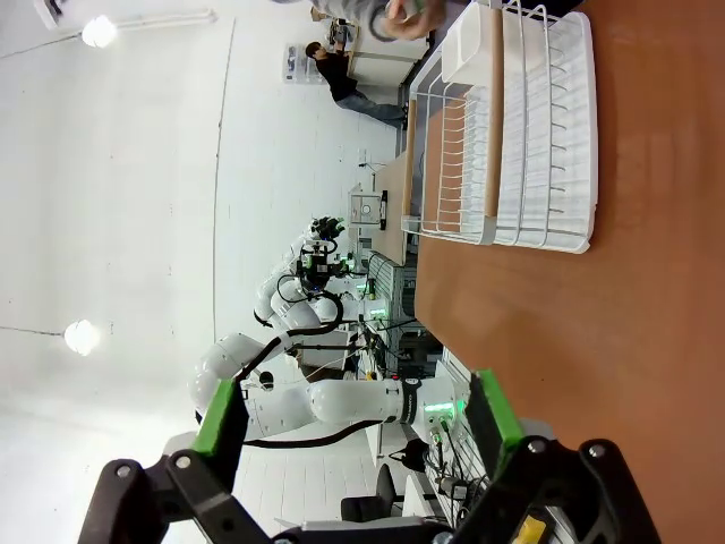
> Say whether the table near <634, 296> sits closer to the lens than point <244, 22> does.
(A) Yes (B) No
A
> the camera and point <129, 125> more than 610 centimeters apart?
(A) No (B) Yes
A
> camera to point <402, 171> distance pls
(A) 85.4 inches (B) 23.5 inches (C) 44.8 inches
A
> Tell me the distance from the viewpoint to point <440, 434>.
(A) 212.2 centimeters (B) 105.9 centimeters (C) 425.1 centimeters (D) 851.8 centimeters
B
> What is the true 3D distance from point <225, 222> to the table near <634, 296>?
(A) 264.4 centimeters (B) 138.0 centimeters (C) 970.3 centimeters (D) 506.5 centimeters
D
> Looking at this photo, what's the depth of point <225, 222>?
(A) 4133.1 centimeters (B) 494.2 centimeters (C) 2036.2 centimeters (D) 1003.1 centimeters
B
